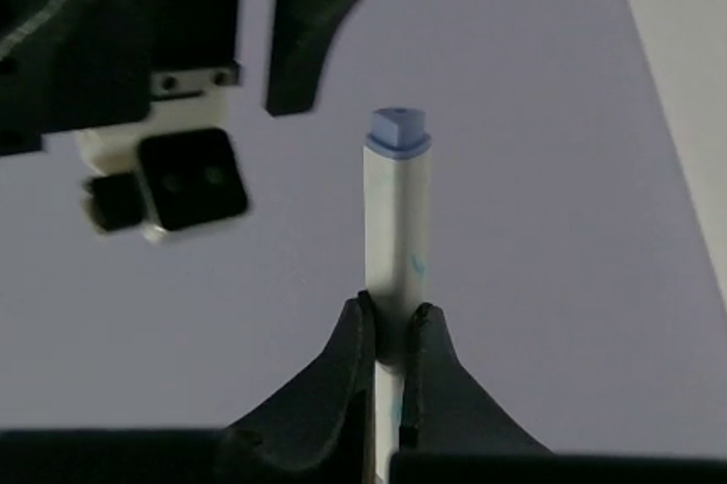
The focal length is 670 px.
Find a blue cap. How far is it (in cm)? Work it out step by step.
Position in the image: (396, 136)
Opposite edges: (371, 134), (427, 134)
Span in the image = 427 - 371 = 56 px
Physical span ≈ 1.0 cm
Distance = focal length × physical span / span in the image = 670 × 1.0 / 56 = 12.0 cm
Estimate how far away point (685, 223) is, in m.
0.676
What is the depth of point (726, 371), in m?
0.638
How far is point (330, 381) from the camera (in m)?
0.098
